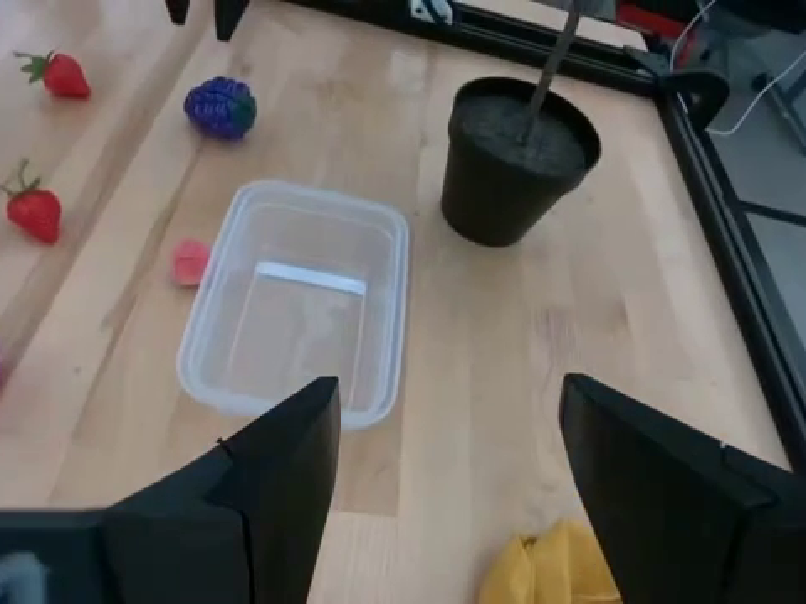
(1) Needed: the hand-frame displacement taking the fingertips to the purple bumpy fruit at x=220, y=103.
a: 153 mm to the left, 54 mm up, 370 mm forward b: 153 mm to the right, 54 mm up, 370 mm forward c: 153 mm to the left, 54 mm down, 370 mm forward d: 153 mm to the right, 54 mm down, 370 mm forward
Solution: a: 153 mm to the left, 54 mm up, 370 mm forward
